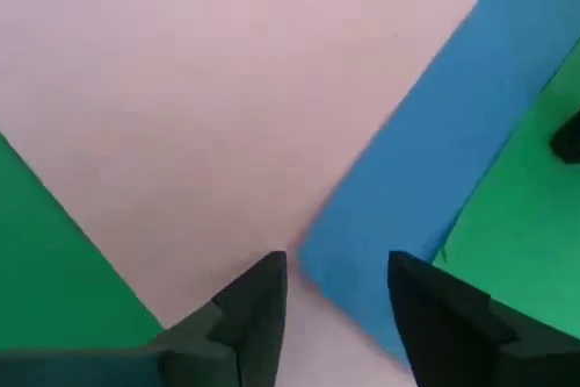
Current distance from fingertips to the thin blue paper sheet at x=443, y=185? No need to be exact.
0.06 m
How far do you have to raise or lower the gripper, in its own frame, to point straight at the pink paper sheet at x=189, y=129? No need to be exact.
up by 0.04 m
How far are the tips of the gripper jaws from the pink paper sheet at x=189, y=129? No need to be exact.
0.06 m
